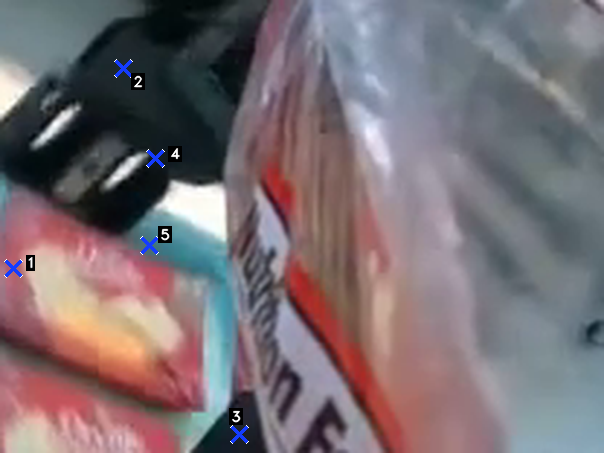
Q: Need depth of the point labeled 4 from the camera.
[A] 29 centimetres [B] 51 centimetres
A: A
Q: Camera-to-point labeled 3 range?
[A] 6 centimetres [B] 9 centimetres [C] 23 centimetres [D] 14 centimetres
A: B
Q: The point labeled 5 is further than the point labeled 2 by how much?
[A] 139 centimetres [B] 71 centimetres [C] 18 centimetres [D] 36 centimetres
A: D
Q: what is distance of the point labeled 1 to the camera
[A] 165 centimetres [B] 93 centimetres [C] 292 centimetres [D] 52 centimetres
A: D
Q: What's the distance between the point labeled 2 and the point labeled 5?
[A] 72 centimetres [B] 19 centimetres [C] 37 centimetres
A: C
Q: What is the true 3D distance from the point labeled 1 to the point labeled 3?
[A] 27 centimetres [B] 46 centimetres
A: B
